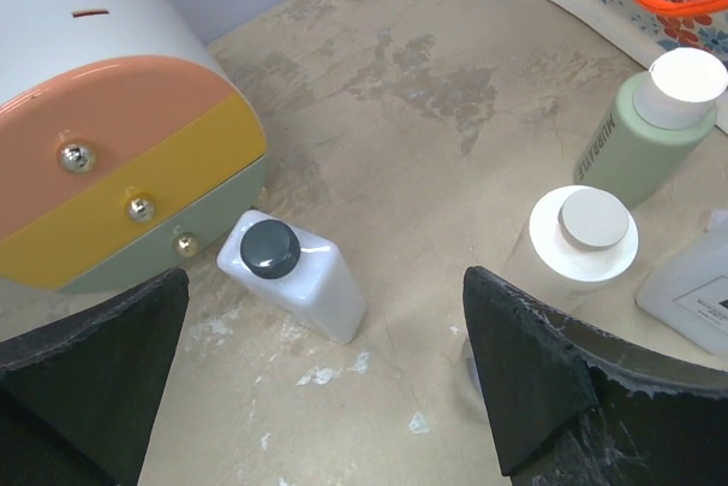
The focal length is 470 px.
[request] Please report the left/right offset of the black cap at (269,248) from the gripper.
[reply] Left by 3.9 centimetres.
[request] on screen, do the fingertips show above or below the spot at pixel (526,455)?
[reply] Above.
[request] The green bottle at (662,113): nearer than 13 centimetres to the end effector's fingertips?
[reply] No.
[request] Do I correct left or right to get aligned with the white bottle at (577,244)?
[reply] Right.
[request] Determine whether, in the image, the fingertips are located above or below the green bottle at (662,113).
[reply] Below.
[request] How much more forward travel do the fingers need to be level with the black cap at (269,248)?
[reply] 8.8 centimetres.
